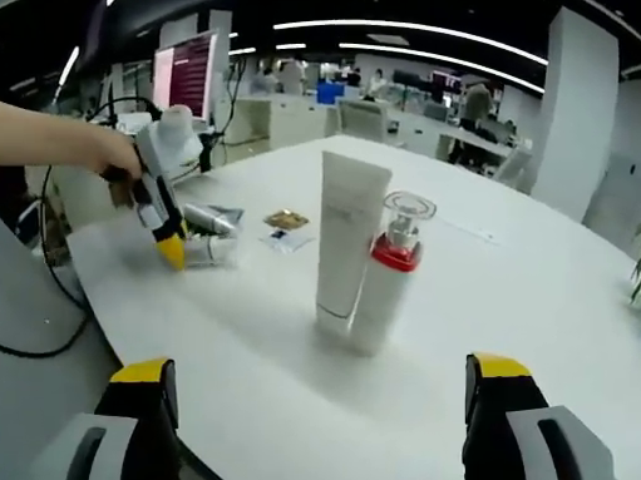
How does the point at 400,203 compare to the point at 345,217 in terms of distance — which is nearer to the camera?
the point at 400,203

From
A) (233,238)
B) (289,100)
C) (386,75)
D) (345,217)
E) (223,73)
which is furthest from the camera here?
(386,75)

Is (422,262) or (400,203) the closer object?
(400,203)

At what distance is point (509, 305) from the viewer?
33.5 cm

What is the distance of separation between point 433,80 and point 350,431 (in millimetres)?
5605

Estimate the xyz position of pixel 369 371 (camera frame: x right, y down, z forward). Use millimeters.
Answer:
(51, 136, 247)

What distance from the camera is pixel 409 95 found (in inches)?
191.29

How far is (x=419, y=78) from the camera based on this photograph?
460.3cm

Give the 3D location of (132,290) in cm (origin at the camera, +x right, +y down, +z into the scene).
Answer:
(-26.4, 6.9, 30.0)

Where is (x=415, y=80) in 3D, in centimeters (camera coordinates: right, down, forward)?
(202.8, -341.2, 467.2)

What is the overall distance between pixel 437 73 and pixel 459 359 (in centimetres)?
551.0

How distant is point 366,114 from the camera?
1.95 m

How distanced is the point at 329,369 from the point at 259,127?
4.06m

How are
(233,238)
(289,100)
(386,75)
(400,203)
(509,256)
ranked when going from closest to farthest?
(400,203), (233,238), (509,256), (289,100), (386,75)

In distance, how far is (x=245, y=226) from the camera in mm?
459

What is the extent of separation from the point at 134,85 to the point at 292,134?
3883mm

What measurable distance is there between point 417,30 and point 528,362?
6.08 meters

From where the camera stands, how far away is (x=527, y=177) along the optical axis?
2032 millimetres

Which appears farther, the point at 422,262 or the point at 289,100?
the point at 289,100

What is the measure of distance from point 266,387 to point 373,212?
18.8 centimetres

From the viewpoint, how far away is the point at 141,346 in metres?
0.23

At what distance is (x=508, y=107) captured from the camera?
4067mm

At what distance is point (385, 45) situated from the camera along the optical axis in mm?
4646
